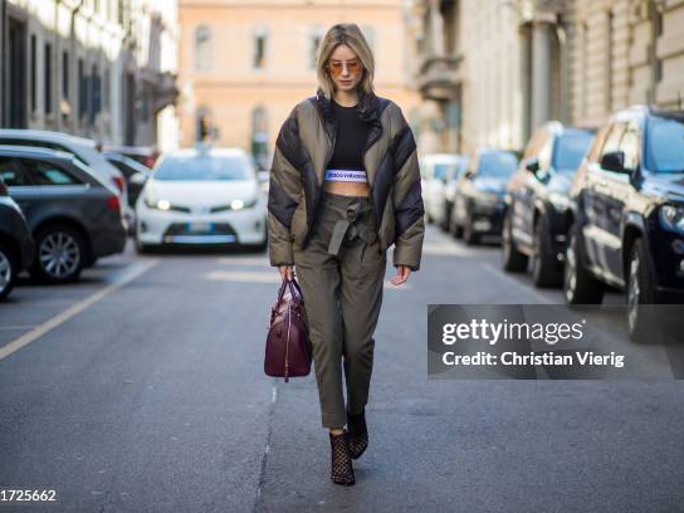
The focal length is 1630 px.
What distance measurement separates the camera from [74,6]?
43135 millimetres

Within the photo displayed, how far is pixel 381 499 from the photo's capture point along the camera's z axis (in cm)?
660

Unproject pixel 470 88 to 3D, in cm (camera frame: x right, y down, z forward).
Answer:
(488, -636, 6177)

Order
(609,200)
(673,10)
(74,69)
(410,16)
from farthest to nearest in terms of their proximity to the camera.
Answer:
(410,16) > (74,69) > (673,10) > (609,200)

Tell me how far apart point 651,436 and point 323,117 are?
99.0 inches

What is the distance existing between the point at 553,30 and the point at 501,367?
3350cm

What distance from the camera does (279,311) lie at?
23.0 ft

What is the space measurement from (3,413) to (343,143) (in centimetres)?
291

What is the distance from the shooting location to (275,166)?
701cm

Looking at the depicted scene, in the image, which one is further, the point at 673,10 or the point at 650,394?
the point at 673,10

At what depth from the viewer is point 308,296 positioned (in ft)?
22.9

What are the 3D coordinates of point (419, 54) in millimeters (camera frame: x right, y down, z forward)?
(3600, -9395, 75968)

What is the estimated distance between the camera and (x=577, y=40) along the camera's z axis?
128 ft

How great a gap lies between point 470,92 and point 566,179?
45077mm

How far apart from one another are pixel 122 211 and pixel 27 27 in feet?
60.4

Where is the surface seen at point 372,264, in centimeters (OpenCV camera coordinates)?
(13, 3, 699)

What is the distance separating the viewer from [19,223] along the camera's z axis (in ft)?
50.8

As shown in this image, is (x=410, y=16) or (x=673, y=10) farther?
(x=410, y=16)

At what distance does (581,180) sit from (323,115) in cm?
845

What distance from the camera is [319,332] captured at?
695cm

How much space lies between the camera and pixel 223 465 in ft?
23.9

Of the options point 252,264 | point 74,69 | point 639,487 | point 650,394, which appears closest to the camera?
point 639,487

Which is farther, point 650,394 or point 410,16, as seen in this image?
point 410,16
